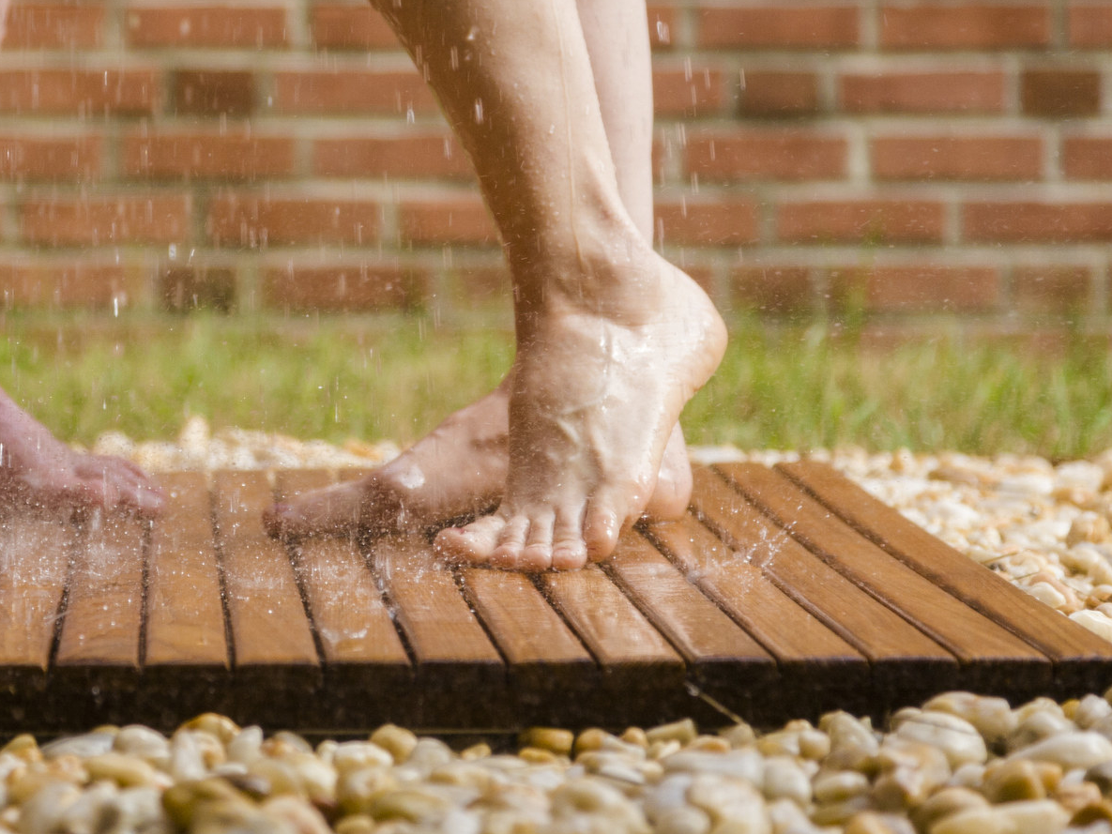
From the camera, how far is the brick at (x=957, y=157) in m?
Around 3.2 m.
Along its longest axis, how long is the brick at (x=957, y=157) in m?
Around 0.2 m.
